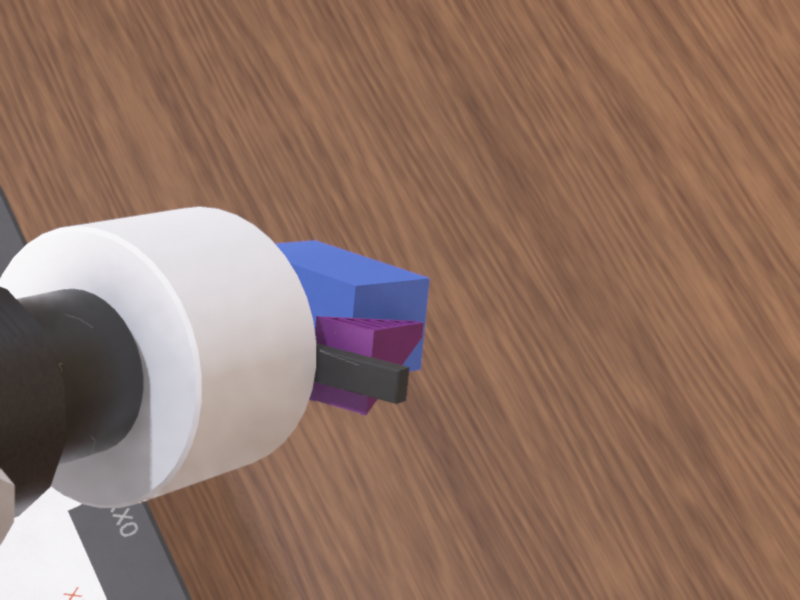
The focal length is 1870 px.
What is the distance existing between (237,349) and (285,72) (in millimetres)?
1109

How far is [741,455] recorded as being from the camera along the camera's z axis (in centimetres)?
144.8

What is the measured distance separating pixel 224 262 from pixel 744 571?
97.6cm

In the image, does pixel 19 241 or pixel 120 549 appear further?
pixel 19 241

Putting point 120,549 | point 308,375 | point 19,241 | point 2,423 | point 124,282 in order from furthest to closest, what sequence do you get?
point 19,241 → point 120,549 → point 308,375 → point 124,282 → point 2,423

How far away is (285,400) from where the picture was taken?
521 mm

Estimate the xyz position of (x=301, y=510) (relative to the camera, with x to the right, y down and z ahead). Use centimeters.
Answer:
(-7.5, 16.0, 142.4)

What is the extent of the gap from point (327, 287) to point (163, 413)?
0.099 m

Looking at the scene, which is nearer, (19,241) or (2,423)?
(2,423)

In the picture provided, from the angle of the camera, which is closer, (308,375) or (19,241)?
(308,375)

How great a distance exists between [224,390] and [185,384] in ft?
0.039

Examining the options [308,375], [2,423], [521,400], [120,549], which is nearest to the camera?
[2,423]

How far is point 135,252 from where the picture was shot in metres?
0.490

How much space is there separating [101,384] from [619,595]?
0.975 metres

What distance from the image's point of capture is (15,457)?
17.34 inches

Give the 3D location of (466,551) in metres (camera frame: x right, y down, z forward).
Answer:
(0.050, 0.190, 1.413)

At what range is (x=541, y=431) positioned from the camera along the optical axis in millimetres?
1454

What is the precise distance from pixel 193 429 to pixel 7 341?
0.064 meters

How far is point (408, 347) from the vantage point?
1.862 ft

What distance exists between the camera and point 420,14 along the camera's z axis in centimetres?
161.2

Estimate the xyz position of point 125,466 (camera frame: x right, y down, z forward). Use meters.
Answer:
(-0.074, 0.045, 0.502)

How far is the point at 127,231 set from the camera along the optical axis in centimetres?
49.9

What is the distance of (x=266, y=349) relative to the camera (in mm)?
508
